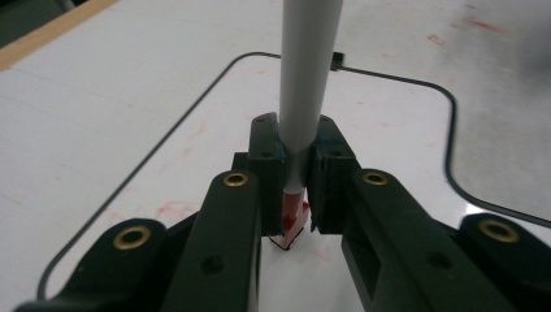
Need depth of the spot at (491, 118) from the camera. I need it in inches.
6.6
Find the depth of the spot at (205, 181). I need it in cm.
15.4
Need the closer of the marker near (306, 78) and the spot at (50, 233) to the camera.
marker near (306, 78)
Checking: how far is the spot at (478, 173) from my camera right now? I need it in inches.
5.7
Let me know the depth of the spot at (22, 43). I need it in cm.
31.9
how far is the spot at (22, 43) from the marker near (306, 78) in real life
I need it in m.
0.399
